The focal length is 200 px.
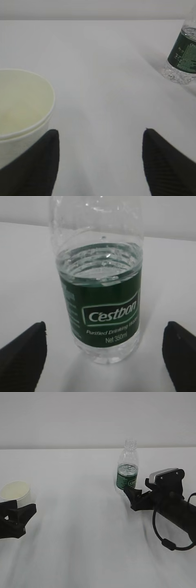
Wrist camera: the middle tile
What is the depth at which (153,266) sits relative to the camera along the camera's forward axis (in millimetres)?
278

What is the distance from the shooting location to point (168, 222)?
0.347 m

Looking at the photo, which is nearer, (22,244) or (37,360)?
(37,360)

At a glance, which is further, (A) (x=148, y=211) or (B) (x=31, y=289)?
(A) (x=148, y=211)

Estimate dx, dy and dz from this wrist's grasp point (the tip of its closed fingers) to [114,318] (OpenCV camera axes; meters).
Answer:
(0.008, -0.005, 0.010)

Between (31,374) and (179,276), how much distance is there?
0.698 ft

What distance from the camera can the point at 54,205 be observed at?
0.425 meters

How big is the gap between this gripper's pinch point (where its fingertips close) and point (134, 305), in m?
0.029

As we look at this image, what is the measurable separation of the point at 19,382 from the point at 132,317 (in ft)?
0.265

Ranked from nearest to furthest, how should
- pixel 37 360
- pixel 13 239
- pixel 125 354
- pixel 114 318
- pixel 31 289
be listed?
pixel 37 360 → pixel 114 318 → pixel 125 354 → pixel 31 289 → pixel 13 239

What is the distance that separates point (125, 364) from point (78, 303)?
0.069m

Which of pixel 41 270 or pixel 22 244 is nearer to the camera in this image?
pixel 41 270

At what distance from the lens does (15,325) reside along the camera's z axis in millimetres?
212

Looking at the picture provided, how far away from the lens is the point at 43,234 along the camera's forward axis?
0.424m

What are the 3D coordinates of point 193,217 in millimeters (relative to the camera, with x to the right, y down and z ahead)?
(159, -127, 326)

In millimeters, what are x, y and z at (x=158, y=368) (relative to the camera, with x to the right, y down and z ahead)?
(47, 57, 155)

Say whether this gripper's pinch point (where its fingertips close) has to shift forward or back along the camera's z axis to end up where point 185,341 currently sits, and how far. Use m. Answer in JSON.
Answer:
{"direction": "back", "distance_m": 0.030}

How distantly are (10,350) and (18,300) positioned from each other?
17.0 centimetres

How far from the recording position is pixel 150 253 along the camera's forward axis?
0.308 meters

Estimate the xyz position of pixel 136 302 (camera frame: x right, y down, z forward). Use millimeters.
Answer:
(27, 6, 138)

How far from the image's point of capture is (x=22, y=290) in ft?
0.862

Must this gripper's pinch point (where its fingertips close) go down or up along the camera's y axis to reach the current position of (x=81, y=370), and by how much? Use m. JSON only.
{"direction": "down", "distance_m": 0.039}

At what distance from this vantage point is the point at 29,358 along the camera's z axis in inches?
3.84

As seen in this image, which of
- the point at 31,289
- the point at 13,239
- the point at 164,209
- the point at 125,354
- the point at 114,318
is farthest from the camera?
the point at 13,239

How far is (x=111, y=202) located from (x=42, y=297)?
9.14 inches

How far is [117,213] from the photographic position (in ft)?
1.236

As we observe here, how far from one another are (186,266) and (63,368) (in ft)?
0.671
